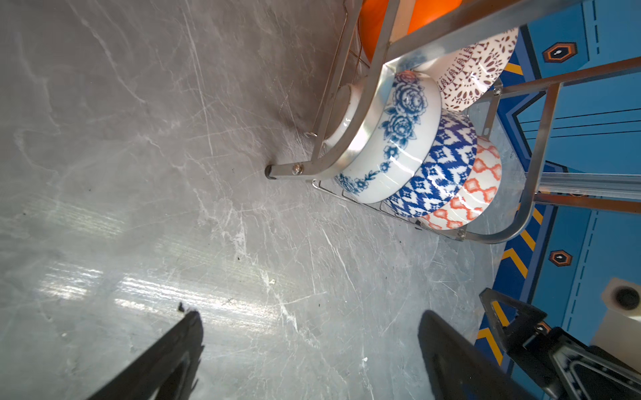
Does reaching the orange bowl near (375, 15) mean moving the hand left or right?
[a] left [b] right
[b] right

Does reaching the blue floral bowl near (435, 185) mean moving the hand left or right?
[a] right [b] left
[a] right

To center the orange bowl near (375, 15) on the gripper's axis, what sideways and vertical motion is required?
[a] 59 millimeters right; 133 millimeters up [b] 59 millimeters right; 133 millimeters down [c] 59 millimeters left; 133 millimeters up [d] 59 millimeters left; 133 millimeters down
[a] 59 millimeters right; 133 millimeters up

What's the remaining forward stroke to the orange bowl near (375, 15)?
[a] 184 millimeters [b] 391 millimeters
[a] 184 millimeters

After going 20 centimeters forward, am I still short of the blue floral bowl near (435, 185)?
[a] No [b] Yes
[a] No

